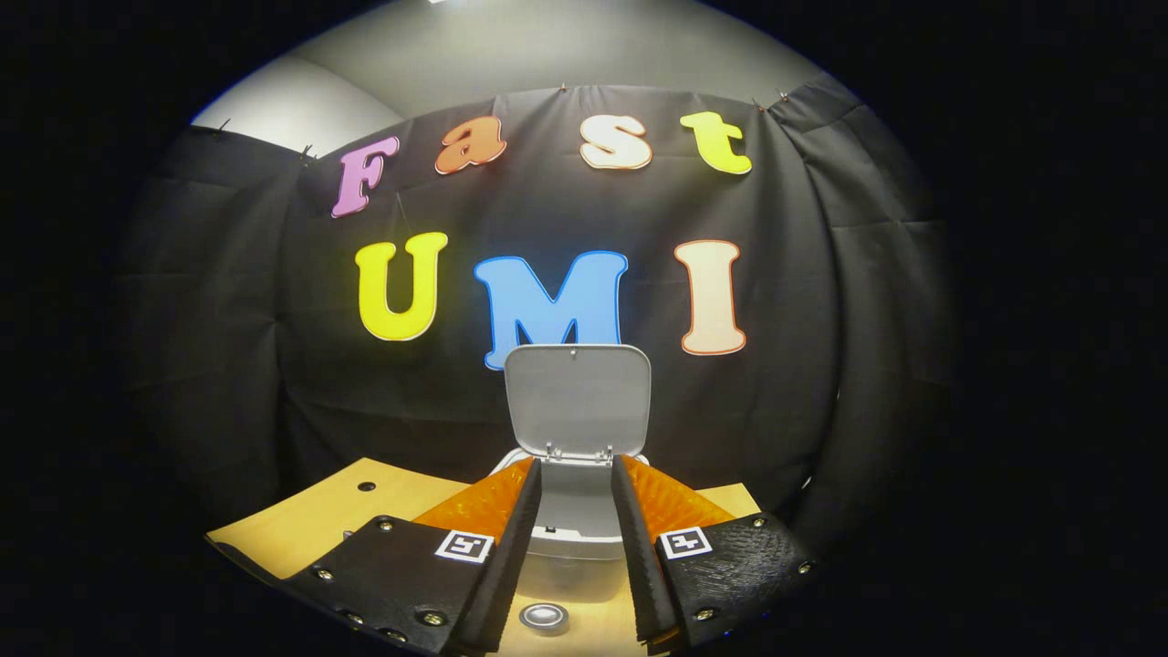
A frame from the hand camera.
The real width of the lid near x=578, y=384 is roughly 7.8 inches.
